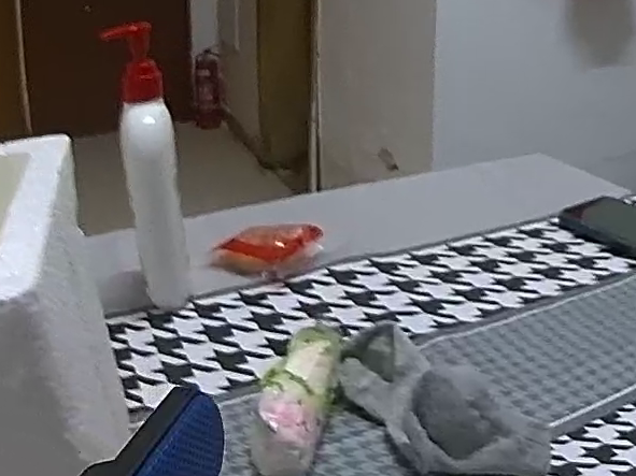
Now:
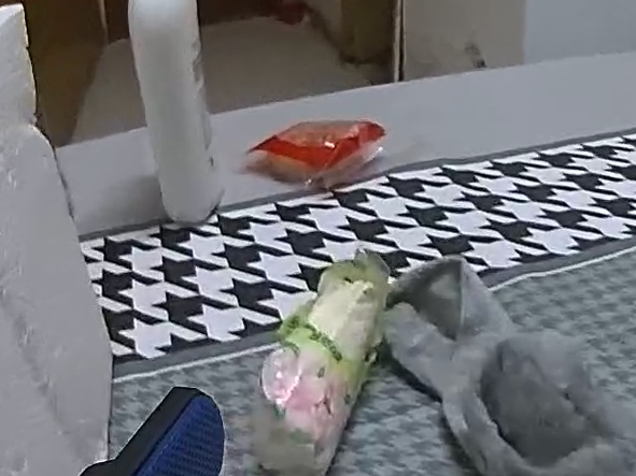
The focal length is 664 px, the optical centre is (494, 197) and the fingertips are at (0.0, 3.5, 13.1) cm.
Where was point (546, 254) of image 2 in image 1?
[456, 322]
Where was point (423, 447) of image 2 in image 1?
[375, 456]
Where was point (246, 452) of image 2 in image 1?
[245, 467]
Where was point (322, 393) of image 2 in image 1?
[301, 416]
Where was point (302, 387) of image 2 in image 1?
[287, 411]
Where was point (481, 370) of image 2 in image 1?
[412, 394]
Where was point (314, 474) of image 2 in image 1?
[299, 475]
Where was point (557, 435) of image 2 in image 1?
[470, 435]
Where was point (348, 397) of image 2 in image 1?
[318, 421]
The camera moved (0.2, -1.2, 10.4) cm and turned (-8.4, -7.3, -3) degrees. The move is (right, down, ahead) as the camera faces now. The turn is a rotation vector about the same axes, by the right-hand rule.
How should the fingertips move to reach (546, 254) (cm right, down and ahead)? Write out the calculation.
In image 1: (456, 322)
Lens distortion: small
Corrected for the turn = (456, 322) rotated by (8.4, 7.3, 3) degrees = (537, 223)
Disparity in y = 223 - 254 = -31 px
Pixels from centre = 223 - 197 = 26 px
Depth = (focal length * move down - pixels from centre * move ahead) / disparity = (664 * (-1.2) - 26 * 10.4) / (-31) = (-796.8 - 270.4) / (-31) = -1067.2 / (-31) = 34.4 cm
Right of the camera = (x - centre x) * depth / focal length = (546 - 494) * 34.4 / 664 = 2.7 cm
Down from the camera = (y - centre y) * depth / focal length = (254 - 197) * 34.4 / 664 = 3.0 cm
Offset = (right, down, depth) - fingertips = (2.7, 3.0, 34.4) - (0.0, 3.5, 13.1) = (2.7, -0.5, 21.3) cm
Would the fingertips close on that exact spot? no
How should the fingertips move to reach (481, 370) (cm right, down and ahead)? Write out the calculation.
In image 1: (412, 394)
Lens distortion: small
Corrected for the turn = (412, 394) rotated by (8.4, 7.3, 3) degrees = (491, 288)
Disparity in y = 288 - 370 = -82 px
Pixels from centre = 288 - 197 = 91 px
Depth = (focal length * move down - pixels from centre * move ahead) / disparity = (664 * (-1.2) - 91 * 10.4) / (-82) = (-796.8 - 946.4) / (-82) = -1743.2 / (-82) = 21.3 cm
Right of the camera = (x - centre x) * depth / focal length = (481 - 494) * 21.3 / 664 = -0.4 cm
Down from the camera = (y - centre y) * depth / focal length = (370 - 197) * 21.3 / 664 = 5.5 cm
Offset = (right, down, depth) - fingertips = (-0.4, 5.5, 21.3) - (0.0, 3.5, 13.1) = (-0.4, 2.0, 8.2) cm
Would the fingertips close on that exact spot? no
